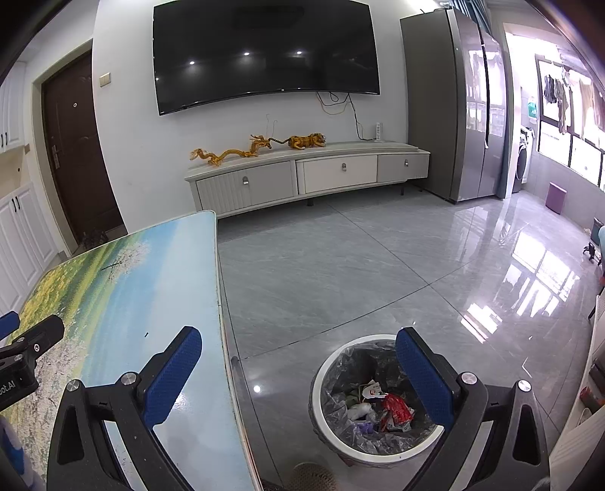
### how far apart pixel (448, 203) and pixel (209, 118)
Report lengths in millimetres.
1885 millimetres

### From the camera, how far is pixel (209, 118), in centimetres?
118.5 centimetres

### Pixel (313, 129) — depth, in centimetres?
146.7 centimetres

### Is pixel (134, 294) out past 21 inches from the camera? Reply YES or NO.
NO

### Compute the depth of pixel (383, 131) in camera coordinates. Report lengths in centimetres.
164.7 centimetres

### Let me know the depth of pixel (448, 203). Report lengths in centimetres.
157.6 centimetres

